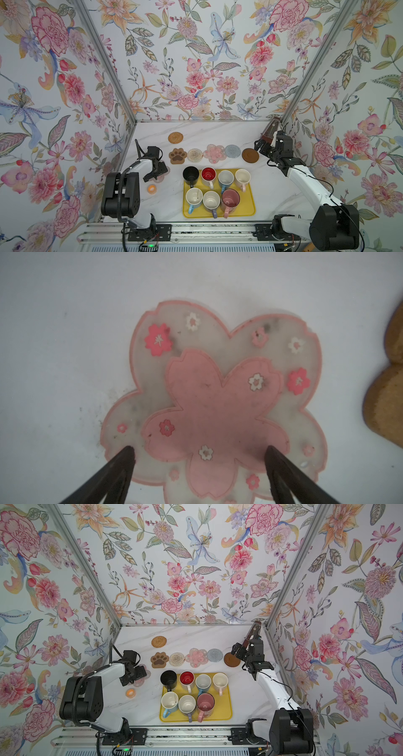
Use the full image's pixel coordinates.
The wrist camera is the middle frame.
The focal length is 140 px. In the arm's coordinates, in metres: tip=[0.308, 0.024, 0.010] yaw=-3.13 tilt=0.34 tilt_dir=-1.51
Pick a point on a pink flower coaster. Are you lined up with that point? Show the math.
Pink flower coaster: pixel (218, 404)
Where the gripper would land: (198, 451)
Offset right in the picture ≈ 0.013 m
Offset up in the picture ≈ 0.032 m
Picture right, in the arm's axes = (cos(yaw), sin(yaw)) = (cos(-3.13), sin(-3.13)) = (-1.000, -0.012)
Picture up, in the arm's axes = (-sin(yaw), cos(yaw)) = (0.012, -1.000)
Move = offset right · picture right + offset up · picture up = 0.013 · (-1.000, -0.012) + 0.032 · (0.012, -1.000) = (-0.013, -0.032) m
Goal = tip + move = (0.308, 0.024) + (-0.013, -0.032) = (0.295, -0.008) m
Length of the move = √((-0.013)² + (-0.032)²) = 0.035 m
Lined up (within 0.02 m)? 0.035 ≥ 0.02, so no
